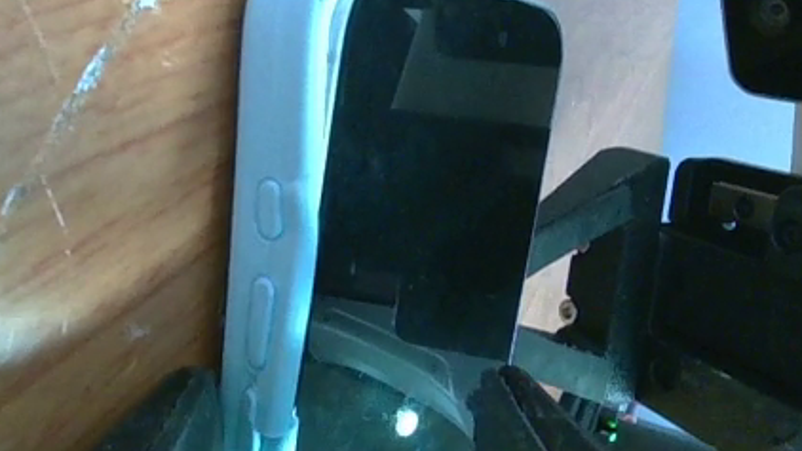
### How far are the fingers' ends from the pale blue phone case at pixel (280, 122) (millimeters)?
38

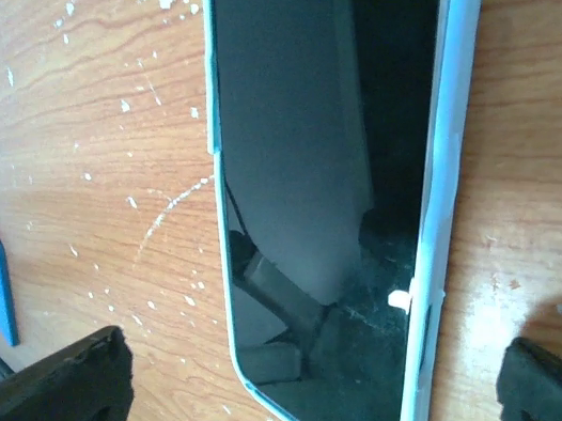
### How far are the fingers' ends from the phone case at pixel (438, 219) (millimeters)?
40

